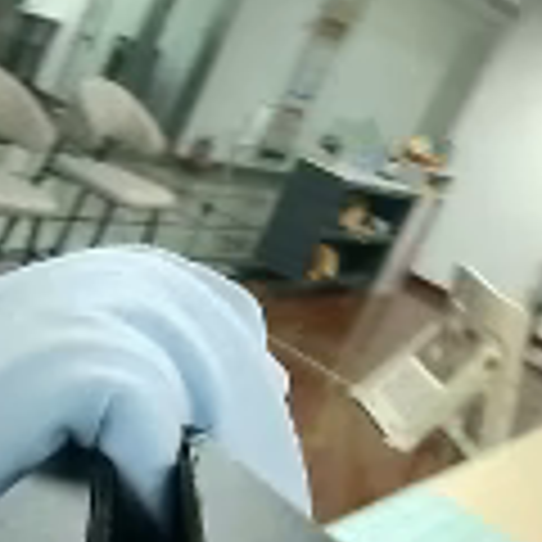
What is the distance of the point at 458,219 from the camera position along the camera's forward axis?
5529 millimetres

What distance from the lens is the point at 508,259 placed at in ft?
17.811

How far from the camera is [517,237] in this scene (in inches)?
213.31

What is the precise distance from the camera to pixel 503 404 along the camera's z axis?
3308mm
